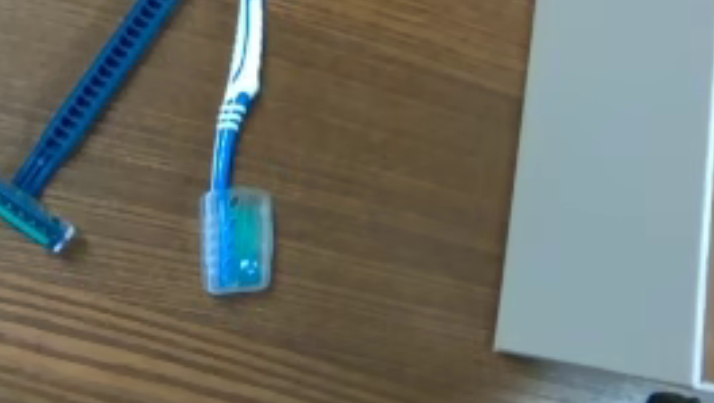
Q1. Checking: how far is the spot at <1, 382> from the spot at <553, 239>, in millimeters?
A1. 198

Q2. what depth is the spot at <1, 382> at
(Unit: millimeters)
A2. 281

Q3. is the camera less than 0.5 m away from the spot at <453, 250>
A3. Yes.

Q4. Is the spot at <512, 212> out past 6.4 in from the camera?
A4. Yes.

